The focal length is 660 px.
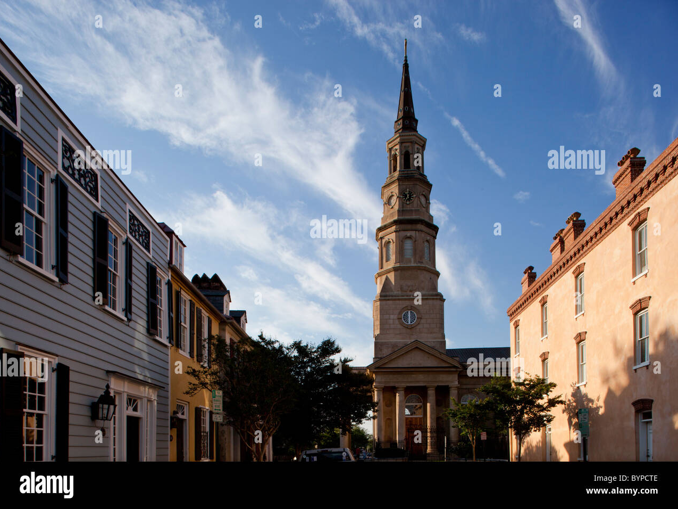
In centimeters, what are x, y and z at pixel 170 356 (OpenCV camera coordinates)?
(-523, 318, 2037)

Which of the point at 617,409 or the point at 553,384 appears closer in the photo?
the point at 617,409

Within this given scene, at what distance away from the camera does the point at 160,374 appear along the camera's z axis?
63.1 ft

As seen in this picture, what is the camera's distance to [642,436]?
20425mm

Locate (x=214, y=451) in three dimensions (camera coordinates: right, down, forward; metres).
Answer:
(-4.85, 7.64, 25.47)

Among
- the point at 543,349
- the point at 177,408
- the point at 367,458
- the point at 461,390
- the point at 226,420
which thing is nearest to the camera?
the point at 177,408

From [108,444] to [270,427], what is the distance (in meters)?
10.8

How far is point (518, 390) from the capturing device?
2982 cm

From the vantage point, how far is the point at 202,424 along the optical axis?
24389mm

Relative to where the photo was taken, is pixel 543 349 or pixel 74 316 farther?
pixel 543 349

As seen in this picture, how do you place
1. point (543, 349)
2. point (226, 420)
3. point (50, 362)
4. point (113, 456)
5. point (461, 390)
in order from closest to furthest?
point (50, 362), point (113, 456), point (226, 420), point (543, 349), point (461, 390)

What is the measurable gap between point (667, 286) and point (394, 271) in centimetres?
5077

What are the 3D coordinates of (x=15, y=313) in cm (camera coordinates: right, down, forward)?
(-503, 92, 1021)

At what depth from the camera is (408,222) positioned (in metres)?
69.1

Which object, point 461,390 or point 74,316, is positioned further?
point 461,390

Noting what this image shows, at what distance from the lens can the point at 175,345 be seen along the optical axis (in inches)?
821

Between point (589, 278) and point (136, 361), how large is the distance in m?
17.1

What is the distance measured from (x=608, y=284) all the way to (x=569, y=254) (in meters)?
4.82

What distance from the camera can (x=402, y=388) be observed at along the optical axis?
65.2m

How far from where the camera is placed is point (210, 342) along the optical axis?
80.1ft

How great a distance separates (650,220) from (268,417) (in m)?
14.1

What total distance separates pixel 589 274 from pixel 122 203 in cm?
1755

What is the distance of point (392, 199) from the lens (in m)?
71.8
